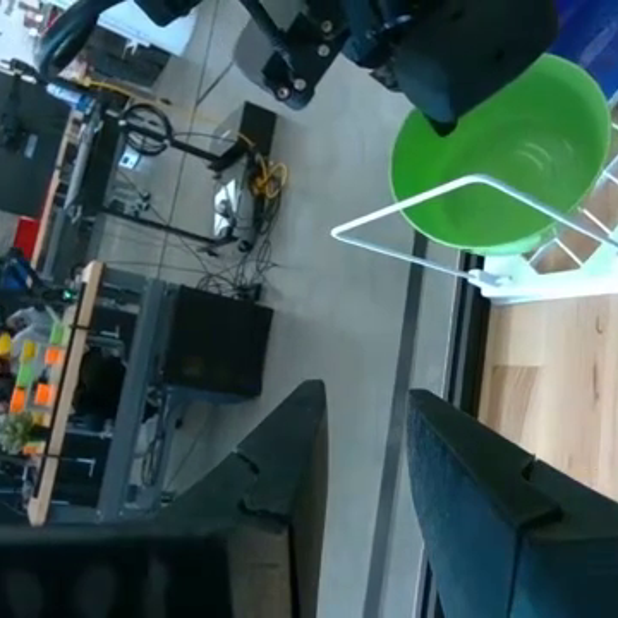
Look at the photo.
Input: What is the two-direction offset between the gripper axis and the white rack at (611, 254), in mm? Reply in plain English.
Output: Go 164 mm to the right and 24 mm down.
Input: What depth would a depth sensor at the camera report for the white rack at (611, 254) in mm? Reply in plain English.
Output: It's 329 mm away.
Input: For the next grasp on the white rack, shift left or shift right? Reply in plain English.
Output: Should be right.
